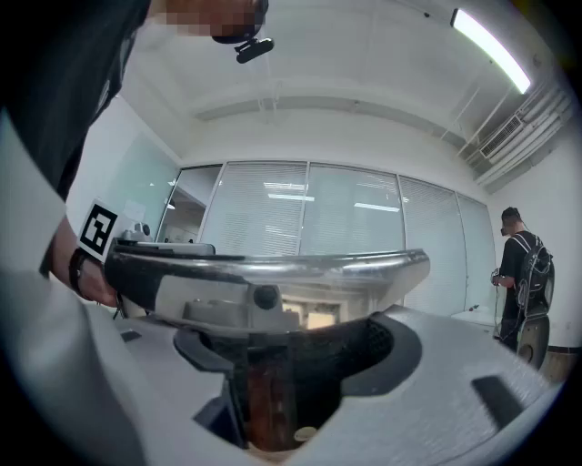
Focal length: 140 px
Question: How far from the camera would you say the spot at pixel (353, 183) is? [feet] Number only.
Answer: 4.7

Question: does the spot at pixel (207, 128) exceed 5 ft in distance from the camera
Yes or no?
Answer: Yes.

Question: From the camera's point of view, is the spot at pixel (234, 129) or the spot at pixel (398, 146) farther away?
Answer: spot at pixel (234, 129)

